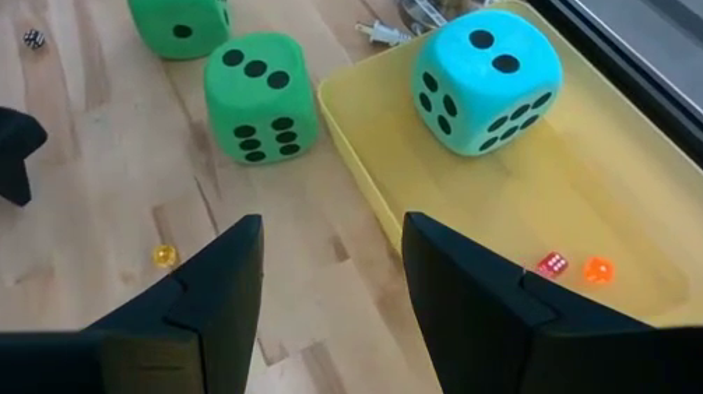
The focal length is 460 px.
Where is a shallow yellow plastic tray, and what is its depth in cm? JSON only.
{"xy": [638, 179], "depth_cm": 33.3}
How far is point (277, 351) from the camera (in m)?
0.33
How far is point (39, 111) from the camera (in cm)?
44.9
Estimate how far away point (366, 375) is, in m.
0.31
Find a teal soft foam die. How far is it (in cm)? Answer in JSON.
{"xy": [485, 78], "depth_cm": 31.5}
